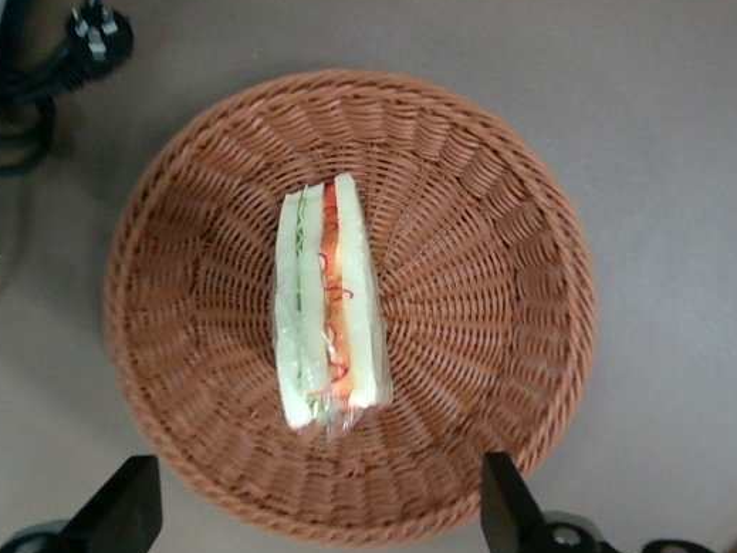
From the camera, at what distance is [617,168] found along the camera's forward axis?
1.167ft

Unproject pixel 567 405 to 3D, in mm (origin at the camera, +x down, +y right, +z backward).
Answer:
(78, 119, -324)

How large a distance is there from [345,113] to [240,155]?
0.229ft

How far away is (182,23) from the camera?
1.177ft

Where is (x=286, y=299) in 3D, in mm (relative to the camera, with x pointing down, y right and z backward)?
(12, -43, -295)

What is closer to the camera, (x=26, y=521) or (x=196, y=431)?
(x=196, y=431)

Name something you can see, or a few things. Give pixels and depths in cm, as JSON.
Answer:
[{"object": "basket", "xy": [501, 290], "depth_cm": 35.9}, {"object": "sandwich", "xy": [331, 312], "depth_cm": 28.3}]

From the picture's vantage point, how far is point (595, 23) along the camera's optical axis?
0.34m

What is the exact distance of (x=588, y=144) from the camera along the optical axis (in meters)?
0.35

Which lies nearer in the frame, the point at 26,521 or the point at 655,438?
the point at 655,438

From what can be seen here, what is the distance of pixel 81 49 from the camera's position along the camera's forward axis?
0.34m

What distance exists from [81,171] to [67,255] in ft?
0.19

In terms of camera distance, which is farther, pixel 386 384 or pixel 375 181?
pixel 375 181

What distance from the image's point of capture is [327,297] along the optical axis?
0.29 m

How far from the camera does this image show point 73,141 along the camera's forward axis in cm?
37.6

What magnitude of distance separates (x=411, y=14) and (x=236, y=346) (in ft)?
0.81

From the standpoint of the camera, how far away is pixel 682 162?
0.35m

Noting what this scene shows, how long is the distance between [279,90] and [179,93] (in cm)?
9.4
